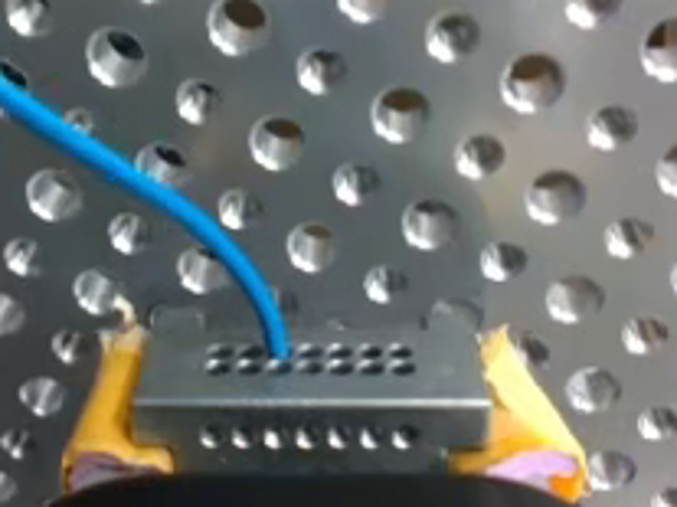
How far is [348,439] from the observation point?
0.114 metres

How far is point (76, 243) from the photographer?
6.63 inches

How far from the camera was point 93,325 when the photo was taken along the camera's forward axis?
178mm

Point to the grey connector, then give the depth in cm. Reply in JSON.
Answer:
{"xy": [312, 390], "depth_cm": 11.5}

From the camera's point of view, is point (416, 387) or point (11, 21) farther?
point (11, 21)

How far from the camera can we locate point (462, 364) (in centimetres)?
11.9

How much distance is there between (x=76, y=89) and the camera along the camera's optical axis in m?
0.153

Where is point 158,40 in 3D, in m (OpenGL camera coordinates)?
(-0.027, 0.032, -0.148)

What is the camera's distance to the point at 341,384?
0.379 ft

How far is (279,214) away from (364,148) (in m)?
0.019

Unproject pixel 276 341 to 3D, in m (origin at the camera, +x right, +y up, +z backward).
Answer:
(-0.008, -0.011, -0.120)

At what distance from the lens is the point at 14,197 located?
16.4cm

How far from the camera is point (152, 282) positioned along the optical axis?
6.78 inches

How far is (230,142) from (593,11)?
58 millimetres

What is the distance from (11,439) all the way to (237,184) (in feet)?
0.255

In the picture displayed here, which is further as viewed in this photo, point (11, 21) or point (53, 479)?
point (53, 479)

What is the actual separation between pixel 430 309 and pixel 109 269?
0.056m
